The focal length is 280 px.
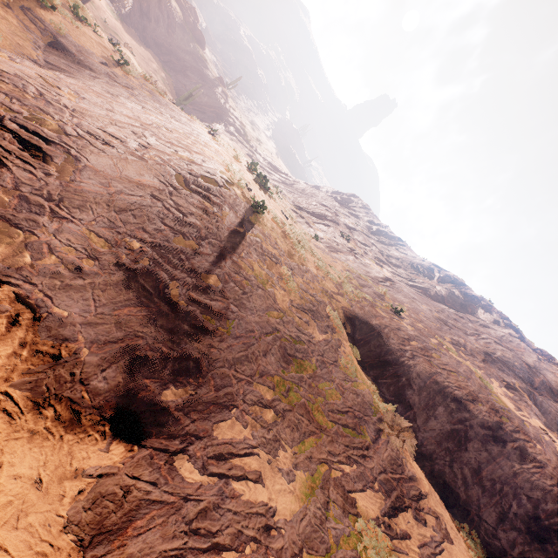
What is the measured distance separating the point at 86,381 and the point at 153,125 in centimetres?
738

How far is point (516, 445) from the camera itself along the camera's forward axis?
9656 mm

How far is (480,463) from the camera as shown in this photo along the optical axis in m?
9.22

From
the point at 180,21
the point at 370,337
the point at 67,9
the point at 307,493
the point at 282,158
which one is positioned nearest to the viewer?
the point at 307,493

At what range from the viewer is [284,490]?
467 cm

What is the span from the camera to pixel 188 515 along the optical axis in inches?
145

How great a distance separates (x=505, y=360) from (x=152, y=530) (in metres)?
23.8

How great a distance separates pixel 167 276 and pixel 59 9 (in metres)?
13.8

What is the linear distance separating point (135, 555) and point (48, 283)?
3.70 meters

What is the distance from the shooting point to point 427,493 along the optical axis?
666cm

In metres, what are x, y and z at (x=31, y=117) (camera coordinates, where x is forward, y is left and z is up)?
(5.31, 4.70, 3.08)

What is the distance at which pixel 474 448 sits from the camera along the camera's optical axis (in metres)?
9.52

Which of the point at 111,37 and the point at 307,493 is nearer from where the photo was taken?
the point at 307,493

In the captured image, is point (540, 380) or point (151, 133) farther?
point (540, 380)

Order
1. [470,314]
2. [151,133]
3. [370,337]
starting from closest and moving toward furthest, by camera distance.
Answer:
[151,133]
[370,337]
[470,314]

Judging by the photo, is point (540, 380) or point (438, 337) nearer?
point (438, 337)

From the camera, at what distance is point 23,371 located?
355cm

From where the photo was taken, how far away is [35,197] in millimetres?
4520

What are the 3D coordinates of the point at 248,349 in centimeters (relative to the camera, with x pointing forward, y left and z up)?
(619, 67, -156)

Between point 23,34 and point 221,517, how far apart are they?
1453 centimetres

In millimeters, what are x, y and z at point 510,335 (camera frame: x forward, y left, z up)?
(27359, -22700, -5515)

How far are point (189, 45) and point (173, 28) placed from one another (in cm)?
334

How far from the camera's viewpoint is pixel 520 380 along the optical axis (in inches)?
729
